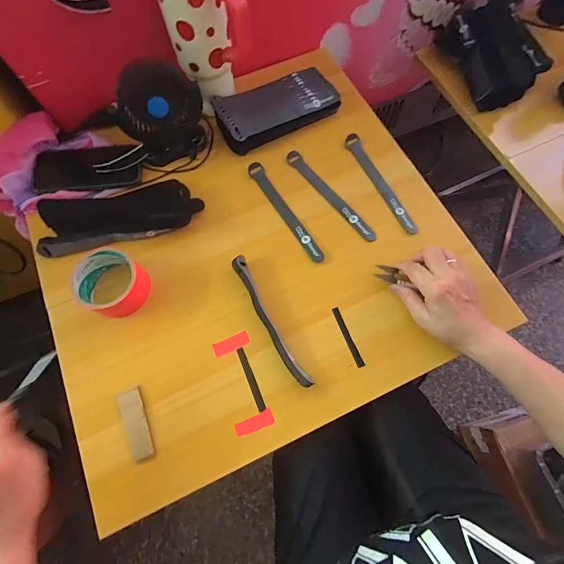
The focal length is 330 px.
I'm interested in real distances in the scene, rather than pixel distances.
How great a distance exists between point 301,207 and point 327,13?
0.371 metres

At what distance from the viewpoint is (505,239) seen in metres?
0.920

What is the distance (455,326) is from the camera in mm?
394

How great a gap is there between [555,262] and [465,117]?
76.4 cm

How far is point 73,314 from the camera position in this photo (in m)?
0.467

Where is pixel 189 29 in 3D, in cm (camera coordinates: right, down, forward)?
(-12.4, -33.7, 44.5)

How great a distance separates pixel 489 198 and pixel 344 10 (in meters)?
0.824

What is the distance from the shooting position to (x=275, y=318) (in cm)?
46.2

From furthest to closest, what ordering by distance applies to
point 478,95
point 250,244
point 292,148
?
point 478,95 → point 292,148 → point 250,244

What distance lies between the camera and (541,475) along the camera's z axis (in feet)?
2.056

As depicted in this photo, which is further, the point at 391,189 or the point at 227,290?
the point at 391,189

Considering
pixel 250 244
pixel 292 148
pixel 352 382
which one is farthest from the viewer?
pixel 292 148

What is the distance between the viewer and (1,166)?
0.520 metres

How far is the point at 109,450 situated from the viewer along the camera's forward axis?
0.401 metres

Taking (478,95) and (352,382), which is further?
(478,95)

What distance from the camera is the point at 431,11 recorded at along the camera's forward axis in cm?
67.5

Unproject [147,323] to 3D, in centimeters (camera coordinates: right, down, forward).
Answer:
(-18.7, 5.7, 46.4)

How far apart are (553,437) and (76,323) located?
23.94 inches

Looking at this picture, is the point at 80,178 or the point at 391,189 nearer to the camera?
the point at 391,189

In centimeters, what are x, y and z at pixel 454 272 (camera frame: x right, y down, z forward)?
(21.4, -1.2, 41.5)

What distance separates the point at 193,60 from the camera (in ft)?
1.597

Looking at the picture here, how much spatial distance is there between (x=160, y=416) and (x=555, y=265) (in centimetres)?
127.7

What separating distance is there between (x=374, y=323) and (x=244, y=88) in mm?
451
